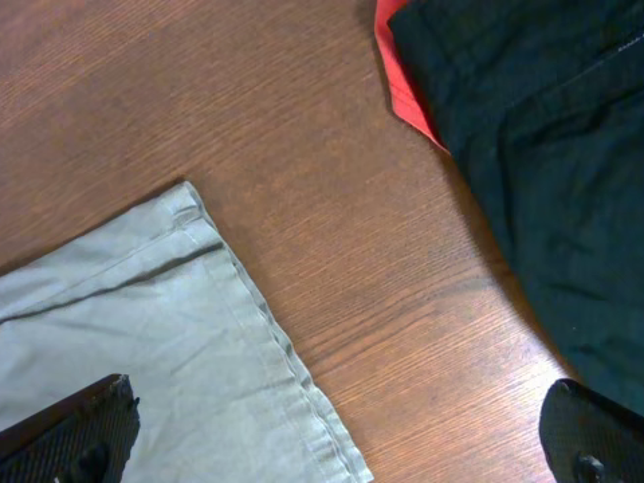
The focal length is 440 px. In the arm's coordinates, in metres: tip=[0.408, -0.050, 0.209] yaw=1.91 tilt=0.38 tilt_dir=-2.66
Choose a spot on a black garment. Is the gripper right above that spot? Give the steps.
Black garment: pixel (600, 98)
Spot straight below the gripper: (356, 271)
Error right in the picture ≈ 0.146 m
Error up in the picture ≈ 0.111 m
Picture right, in the arm's axes = (cos(yaw), sin(yaw)) = (cos(1.91), sin(1.91)) = (-0.333, 0.943)
Picture up, in the arm's axes = (-sin(yaw), cos(yaw)) = (-0.943, -0.333)
Move = error right × picture right + error up × picture up = 0.146 × (-0.333, 0.943) + 0.111 × (-0.943, -0.333) = (-0.153, 0.101) m
New position = tip + move = (0.408, -0.050) + (-0.153, 0.101) = (0.255, 0.051) m
Distance to move = √((-0.153)² + 0.101²) = 0.183 m
Lined up (within 0.02 m)? 0.183 ≥ 0.02, so no
